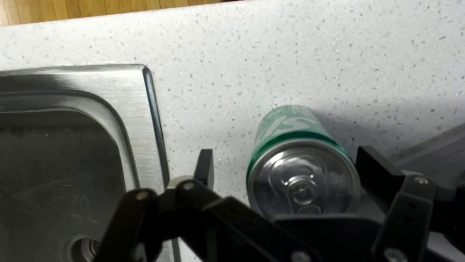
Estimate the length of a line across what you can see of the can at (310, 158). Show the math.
Actual span ≈ 4.7 cm
Endpoints: (249, 163), (349, 156)
Span in the image = √((349 − 249)² + (163 − 156)²) = 100 px
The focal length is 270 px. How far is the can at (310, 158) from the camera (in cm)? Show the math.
Depth = focal length × actual span ÷ span in the image = 270 × 4.7 ÷ 100 = 12.7 cm
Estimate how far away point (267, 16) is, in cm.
20.9
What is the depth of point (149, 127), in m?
0.24
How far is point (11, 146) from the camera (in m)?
0.42
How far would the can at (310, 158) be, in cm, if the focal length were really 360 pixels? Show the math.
Depth = focal length × actual span ÷ span in the image = 360 × 4.7 ÷ 100 = 16.9 cm
